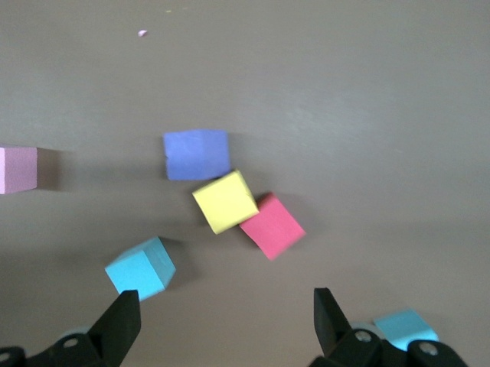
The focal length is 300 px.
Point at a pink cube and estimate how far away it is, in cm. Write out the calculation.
Pixel: (17, 160)
Endpoints: (18, 147), (18, 191)
Apparent span = 191 - 147 = 44 px
Real span ≈ 5.9 cm
Distance = focal length * real span / apparent span = 300 * 5.9 / 44 = 40.2 cm
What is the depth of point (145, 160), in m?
0.42
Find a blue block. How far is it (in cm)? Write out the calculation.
Pixel: (143, 269)
Endpoints: (115, 286), (168, 257)
Apparent span = sqrt((168 - 115)^2 + (286 - 257)^2) = 60 px
Real span ≈ 7.8 cm
Distance = focal length * real span / apparent span = 300 * 7.8 / 60 = 39.0 cm
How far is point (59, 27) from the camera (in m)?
0.40
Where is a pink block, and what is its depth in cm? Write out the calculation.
Pixel: (272, 228)
Endpoints: (259, 213), (288, 247)
Apparent span = sqrt((288 - 259)^2 + (247 - 213)^2) = 45 px
Real span ≈ 5.9 cm
Distance = focal length * real span / apparent span = 300 * 5.9 / 45 = 39.3 cm
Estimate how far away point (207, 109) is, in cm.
41.5
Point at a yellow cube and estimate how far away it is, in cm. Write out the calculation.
Pixel: (225, 200)
Endpoints: (203, 214), (249, 190)
Apparent span = sqrt((249 - 203)^2 + (214 - 190)^2) = 52 px
Real span ≈ 6.5 cm
Distance = focal length * real span / apparent span = 300 * 6.5 / 52 = 37.5 cm
